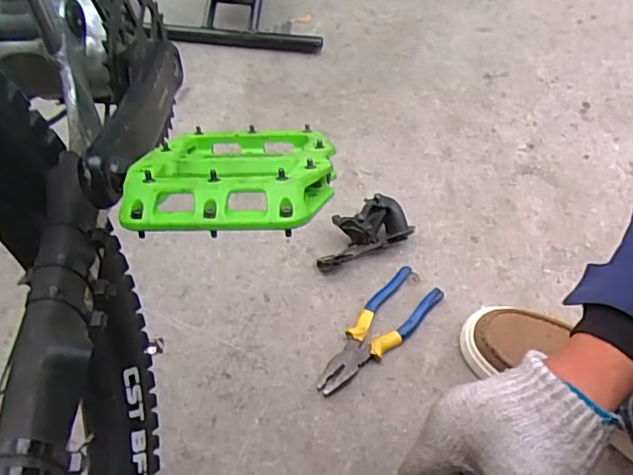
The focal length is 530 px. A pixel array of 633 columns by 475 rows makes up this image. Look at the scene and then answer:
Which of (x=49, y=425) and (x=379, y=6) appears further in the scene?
(x=379, y=6)

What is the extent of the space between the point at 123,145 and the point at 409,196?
0.54 m

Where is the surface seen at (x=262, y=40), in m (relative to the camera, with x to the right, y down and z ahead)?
(-0.097, -0.350, 0.949)

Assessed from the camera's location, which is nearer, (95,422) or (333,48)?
(95,422)

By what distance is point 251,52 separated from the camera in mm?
943

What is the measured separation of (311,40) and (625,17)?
1.900 ft

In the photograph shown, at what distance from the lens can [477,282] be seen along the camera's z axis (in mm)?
690

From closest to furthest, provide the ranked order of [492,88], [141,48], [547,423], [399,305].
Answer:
[547,423] < [141,48] < [399,305] < [492,88]

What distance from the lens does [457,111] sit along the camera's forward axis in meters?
0.87

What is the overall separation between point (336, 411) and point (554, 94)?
63.8 cm

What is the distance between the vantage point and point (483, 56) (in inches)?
36.86

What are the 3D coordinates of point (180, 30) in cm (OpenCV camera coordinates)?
(-24.1, -36.7, 94.3)

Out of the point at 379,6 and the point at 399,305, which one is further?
the point at 379,6

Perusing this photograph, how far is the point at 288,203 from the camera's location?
0.760ft

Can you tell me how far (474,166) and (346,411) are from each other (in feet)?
1.37

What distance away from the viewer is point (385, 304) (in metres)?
0.67

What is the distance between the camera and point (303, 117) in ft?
2.86

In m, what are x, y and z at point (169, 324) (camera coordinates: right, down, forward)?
(-0.181, 0.107, 0.655)

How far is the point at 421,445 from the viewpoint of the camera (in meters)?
0.33

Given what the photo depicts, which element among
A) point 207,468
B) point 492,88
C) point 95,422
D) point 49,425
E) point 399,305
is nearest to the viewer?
point 49,425

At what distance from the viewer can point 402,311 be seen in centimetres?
67.2

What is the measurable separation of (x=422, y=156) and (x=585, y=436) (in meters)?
0.57

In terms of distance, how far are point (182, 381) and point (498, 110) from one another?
63.7 cm
